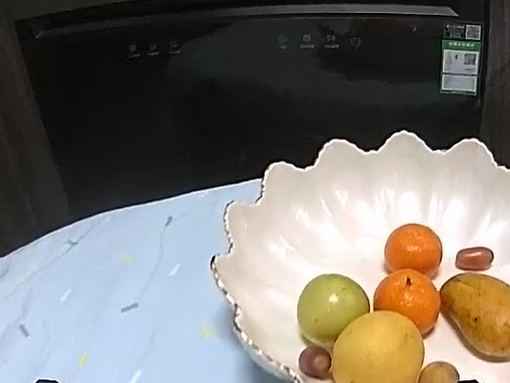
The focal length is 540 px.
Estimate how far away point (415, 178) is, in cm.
44.6
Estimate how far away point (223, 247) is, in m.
0.464
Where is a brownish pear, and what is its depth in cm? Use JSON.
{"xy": [485, 315], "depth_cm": 32.1}
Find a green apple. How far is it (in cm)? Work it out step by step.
Position in the image: (333, 311)
Edge pixels: (300, 333), (354, 281)
Apparent size = √((354 − 300)² + (333 − 281)²) = 75 px
True size ≈ 4.8 cm
Distance from the camera = focal length × true size / apparent size = 540 × 4.8 / 75 = 34.6 cm
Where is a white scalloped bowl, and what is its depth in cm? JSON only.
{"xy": [437, 191], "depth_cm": 44.1}
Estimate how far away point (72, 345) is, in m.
0.386
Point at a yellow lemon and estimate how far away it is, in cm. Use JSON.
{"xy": [378, 359], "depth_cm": 28.8}
